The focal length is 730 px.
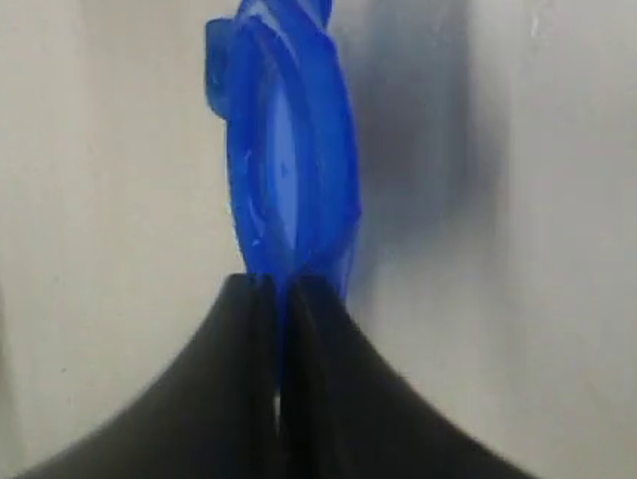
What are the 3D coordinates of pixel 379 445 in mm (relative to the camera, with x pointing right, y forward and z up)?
(6, 71, -19)

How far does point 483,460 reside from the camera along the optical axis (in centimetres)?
6.9

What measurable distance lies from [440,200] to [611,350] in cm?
5.2

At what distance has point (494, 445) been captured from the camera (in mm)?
206

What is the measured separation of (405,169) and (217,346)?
0.364 ft

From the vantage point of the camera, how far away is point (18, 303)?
361 millimetres

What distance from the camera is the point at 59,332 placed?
34.5 cm

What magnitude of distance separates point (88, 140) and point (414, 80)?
150mm

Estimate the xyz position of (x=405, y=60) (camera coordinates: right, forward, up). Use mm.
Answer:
(22, 180, 45)

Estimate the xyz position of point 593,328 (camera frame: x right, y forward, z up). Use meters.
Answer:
(0.063, 0.176, -0.020)

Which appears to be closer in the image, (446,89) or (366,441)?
(366,441)

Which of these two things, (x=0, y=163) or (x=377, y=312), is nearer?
(x=377, y=312)

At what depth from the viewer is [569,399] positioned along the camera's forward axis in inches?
7.35

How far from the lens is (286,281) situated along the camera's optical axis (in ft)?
0.418

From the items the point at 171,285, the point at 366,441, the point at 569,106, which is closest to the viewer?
the point at 366,441

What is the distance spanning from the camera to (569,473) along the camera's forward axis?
19.4 cm

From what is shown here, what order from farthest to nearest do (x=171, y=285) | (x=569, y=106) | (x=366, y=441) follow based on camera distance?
(x=171, y=285), (x=569, y=106), (x=366, y=441)

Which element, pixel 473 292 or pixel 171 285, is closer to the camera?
pixel 473 292

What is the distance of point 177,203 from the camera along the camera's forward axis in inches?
10.16

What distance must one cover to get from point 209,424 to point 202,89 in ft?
0.565

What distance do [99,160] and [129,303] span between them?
0.060 m

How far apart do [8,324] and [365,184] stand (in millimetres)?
253

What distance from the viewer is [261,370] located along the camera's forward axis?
0.288 ft
